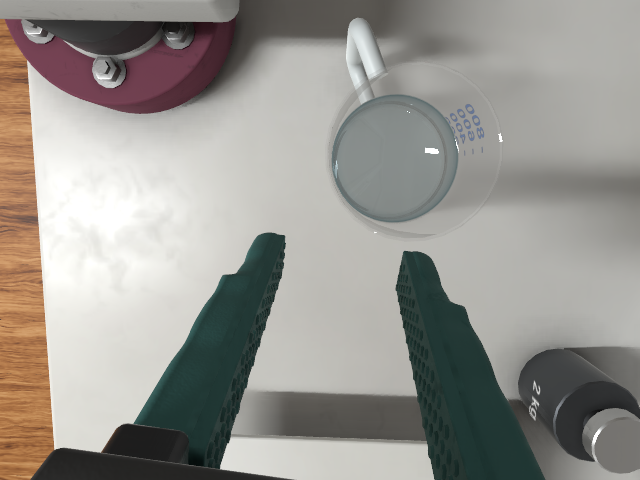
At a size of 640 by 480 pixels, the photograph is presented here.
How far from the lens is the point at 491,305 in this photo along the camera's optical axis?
0.390 m

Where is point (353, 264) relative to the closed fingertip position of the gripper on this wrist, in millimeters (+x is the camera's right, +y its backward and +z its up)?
(22, -220, -14)

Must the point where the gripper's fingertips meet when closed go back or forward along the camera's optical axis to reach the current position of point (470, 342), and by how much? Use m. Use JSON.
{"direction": "back", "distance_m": 0.057}

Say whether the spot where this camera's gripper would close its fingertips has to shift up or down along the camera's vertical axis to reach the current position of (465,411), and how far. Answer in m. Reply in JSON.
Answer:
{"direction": "down", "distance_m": 0.027}

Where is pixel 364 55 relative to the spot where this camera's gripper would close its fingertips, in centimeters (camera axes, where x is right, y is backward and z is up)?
(1.8, -8.6, 11.8)

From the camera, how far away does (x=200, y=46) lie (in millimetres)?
321

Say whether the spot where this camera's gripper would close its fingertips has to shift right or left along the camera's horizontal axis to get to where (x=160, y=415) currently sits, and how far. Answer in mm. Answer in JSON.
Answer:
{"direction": "left", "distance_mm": 37}

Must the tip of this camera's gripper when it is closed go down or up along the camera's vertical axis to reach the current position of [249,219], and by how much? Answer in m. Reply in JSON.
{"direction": "up", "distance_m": 0.027}

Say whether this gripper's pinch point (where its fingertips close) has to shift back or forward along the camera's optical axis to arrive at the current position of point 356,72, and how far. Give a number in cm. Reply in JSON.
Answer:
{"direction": "forward", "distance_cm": 16.0}

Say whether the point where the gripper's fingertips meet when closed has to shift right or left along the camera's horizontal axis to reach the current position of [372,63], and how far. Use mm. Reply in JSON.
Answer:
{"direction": "right", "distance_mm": 22}

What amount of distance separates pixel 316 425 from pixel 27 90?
1.349m

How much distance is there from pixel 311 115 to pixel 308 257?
12.5cm

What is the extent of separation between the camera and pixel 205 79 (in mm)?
355

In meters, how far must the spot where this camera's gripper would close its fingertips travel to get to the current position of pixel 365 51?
0.148

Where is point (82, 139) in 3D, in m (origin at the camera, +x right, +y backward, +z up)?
(-0.210, -0.379, 0.089)

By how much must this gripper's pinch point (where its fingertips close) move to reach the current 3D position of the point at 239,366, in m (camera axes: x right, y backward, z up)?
(-0.027, 0.071, -0.020)

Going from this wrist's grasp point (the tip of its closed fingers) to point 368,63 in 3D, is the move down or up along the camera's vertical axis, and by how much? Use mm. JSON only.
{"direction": "up", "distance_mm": 113}

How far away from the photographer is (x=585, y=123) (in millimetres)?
365

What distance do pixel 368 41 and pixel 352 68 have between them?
0.077 metres

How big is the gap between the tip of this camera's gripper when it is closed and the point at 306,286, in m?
0.228
